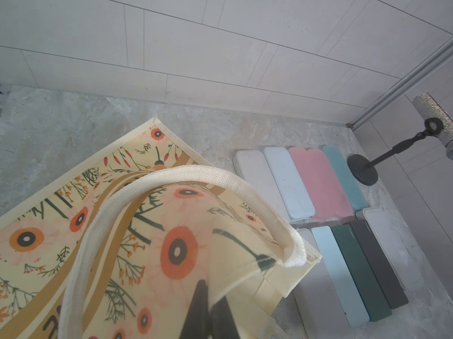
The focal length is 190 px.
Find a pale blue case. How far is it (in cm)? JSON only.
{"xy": [301, 210], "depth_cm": 47.8}
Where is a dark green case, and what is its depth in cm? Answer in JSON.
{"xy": [373, 297], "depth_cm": 43.8}
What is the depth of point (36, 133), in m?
0.394
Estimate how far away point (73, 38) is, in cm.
38.4
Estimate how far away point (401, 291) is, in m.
0.471
